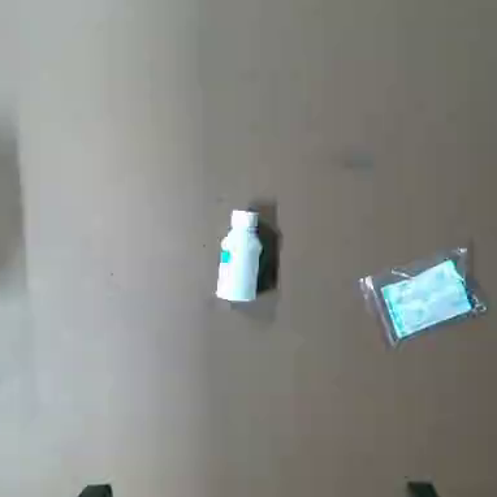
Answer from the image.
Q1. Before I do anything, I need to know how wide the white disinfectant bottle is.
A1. 4.1 cm

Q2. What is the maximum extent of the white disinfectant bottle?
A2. 10.0 cm

